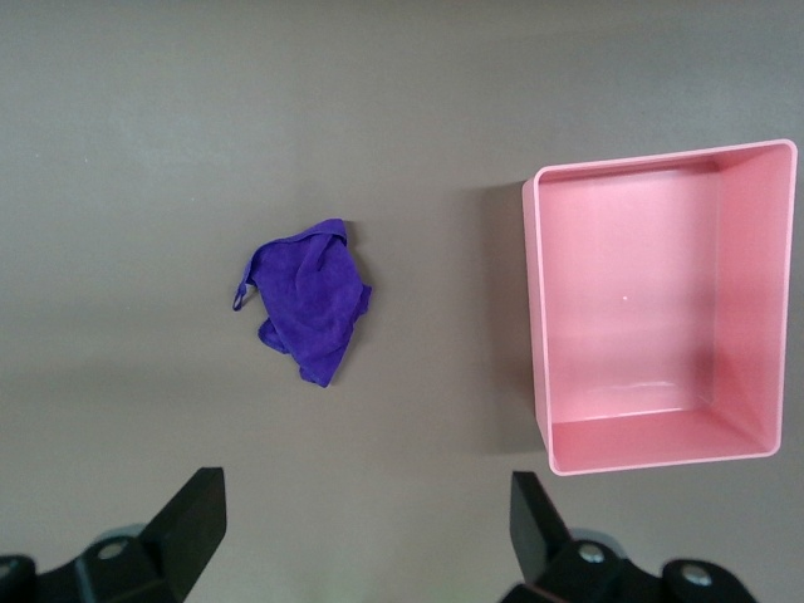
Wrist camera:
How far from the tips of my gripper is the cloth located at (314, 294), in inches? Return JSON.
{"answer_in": 16.0}

